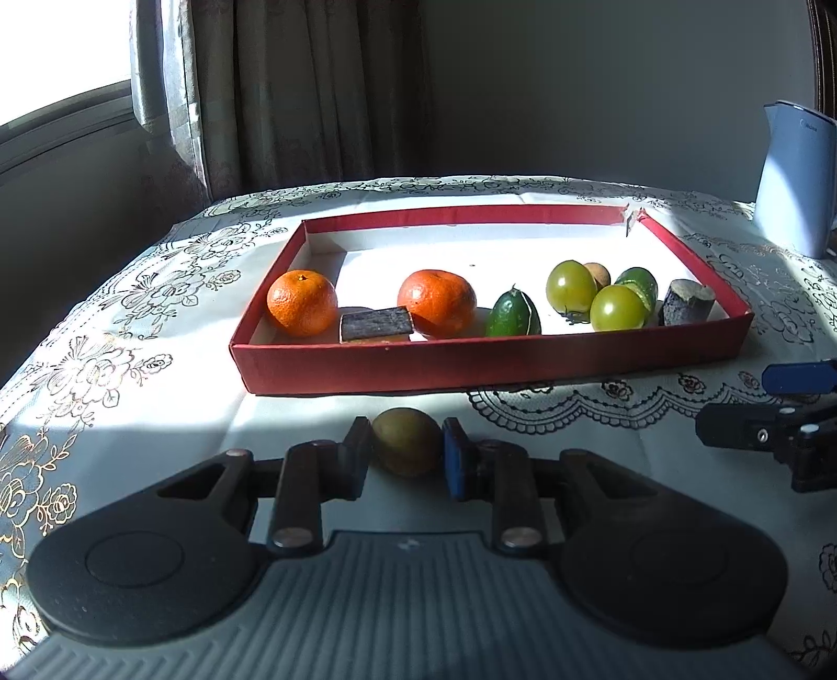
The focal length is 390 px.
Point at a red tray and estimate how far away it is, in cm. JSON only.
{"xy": [471, 361], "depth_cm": 18.0}
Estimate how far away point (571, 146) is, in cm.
106.5
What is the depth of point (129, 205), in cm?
59.6
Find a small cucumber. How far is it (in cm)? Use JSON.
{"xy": [513, 314], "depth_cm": 19.0}
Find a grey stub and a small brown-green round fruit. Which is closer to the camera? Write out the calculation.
Grey stub: pixel (686, 302), depth ≈ 19.5 cm
Small brown-green round fruit: pixel (407, 441), depth ≈ 13.6 cm
Depths: 13.6 < 19.5
Closer to the camera: small brown-green round fruit
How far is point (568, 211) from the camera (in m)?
0.33
